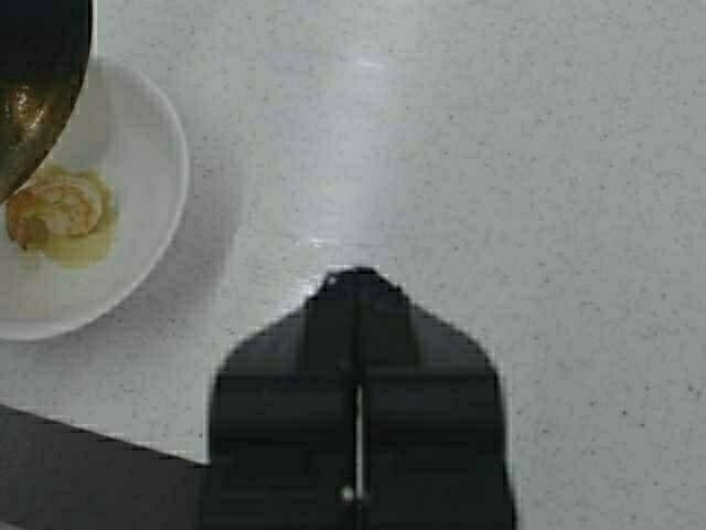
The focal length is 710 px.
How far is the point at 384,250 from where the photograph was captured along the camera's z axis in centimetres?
35.6

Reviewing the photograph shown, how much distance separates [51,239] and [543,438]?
26.2 cm

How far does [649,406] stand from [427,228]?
0.133 metres

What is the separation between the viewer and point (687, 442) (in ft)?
1.038

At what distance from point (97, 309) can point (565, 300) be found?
21.7 cm

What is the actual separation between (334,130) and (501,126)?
0.284ft

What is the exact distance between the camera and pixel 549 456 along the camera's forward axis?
0.321m

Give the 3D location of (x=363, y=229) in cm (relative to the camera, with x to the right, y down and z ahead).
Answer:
(-1.0, -0.9, 35.9)

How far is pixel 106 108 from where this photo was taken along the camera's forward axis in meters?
0.366

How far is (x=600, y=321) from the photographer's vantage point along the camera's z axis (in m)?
0.334

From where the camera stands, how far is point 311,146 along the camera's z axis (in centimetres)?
37.3

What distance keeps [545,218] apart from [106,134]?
231 millimetres

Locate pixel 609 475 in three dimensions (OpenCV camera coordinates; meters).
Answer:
(0.101, 0.102, 0.316)

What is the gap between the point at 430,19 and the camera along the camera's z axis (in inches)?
15.03

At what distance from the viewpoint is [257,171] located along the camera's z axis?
373 mm

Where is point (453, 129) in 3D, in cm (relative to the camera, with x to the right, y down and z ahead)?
(3.6, -6.1, 36.5)

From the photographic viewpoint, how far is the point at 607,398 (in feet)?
1.067

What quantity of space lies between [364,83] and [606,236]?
0.148 m
